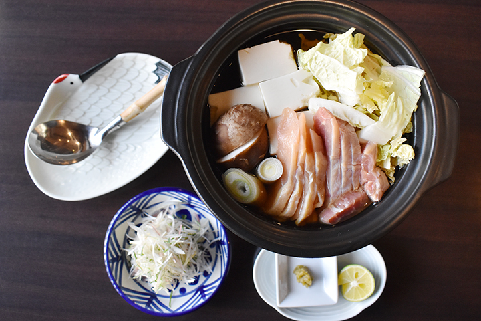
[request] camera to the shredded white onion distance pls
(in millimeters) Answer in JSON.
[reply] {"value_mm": 386}
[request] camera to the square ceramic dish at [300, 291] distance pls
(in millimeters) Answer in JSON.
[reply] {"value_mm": 409}
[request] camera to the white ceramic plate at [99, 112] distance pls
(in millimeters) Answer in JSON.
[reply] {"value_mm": 420}
